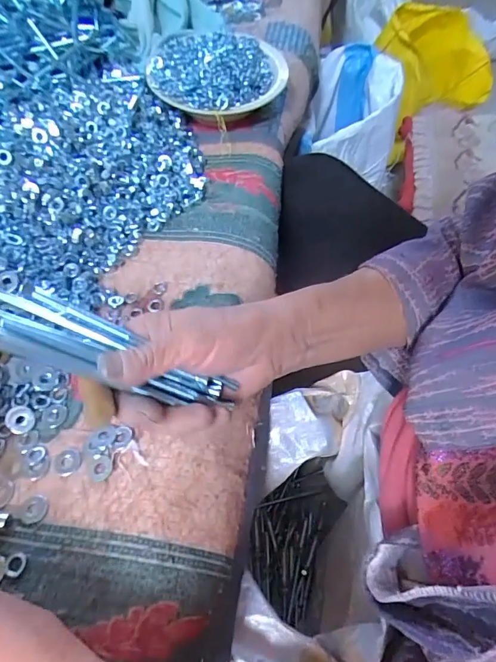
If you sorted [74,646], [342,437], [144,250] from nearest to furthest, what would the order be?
[74,646]
[144,250]
[342,437]

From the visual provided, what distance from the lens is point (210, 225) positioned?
0.431m

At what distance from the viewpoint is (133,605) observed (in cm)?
26.3

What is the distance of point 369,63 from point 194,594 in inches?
34.83

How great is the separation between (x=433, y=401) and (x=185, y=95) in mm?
423

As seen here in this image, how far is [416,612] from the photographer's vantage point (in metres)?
0.257

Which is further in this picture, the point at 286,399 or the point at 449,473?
the point at 286,399

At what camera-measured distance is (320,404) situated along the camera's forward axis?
467 millimetres

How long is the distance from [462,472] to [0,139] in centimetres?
48.5

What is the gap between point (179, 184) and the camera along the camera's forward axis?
451 millimetres

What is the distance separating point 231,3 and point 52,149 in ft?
1.606

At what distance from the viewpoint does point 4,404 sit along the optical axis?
32.6 cm

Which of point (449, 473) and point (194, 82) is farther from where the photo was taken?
point (194, 82)

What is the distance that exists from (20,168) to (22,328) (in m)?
0.237

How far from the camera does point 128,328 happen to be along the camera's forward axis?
0.273 m

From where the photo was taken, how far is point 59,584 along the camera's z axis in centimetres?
26.9

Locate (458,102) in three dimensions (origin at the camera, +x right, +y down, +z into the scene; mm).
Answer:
(500, -542, 1014)

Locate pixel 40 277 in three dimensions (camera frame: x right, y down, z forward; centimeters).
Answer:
(-18.2, -4.7, 37.4)

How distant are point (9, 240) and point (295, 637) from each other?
42.0 centimetres

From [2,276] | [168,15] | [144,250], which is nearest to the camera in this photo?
[2,276]

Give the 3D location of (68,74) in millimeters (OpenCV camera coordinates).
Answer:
(-204, -290, 485)

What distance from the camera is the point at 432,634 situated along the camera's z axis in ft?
0.755

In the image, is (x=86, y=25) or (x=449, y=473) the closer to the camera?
(x=449, y=473)
